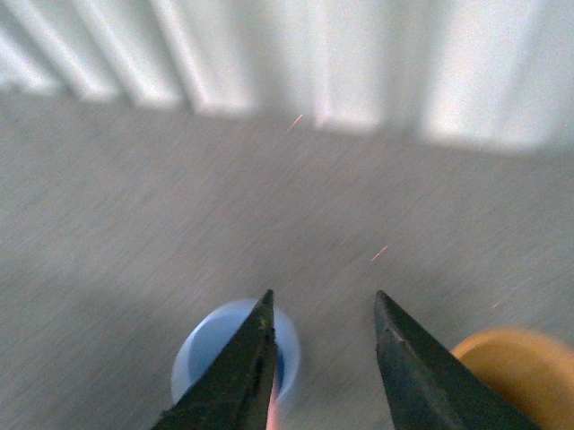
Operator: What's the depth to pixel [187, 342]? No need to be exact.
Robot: Around 24 centimeters.
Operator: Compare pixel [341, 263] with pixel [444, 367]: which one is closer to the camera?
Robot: Pixel [444, 367].
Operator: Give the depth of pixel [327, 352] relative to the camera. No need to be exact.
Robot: Around 32 centimeters.
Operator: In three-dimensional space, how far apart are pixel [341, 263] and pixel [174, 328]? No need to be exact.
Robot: Around 18 centimeters.
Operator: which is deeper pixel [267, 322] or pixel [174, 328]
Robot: Pixel [174, 328].
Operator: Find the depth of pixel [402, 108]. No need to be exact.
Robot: Around 46 centimeters.
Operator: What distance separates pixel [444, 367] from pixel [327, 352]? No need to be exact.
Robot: Around 26 centimeters.
